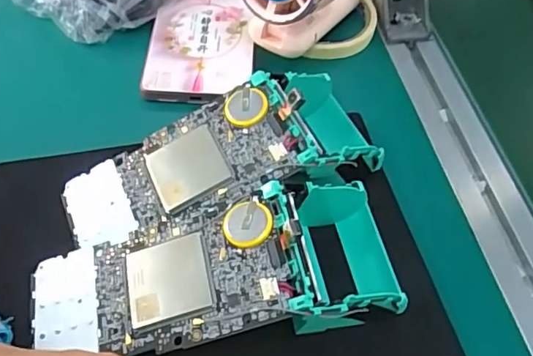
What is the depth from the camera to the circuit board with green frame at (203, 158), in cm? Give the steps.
Edges: (64, 199), (345, 112)
True span parallel to the image plane ≈ 16.4 cm
Span in pixels = √((345 - 64)² + (199 - 112)²) = 294 px
Focal length ≈ 530 px
Distance from the camera = focal length × true span / span in pixels = 530 × 16.4 / 294 = 29.6 cm
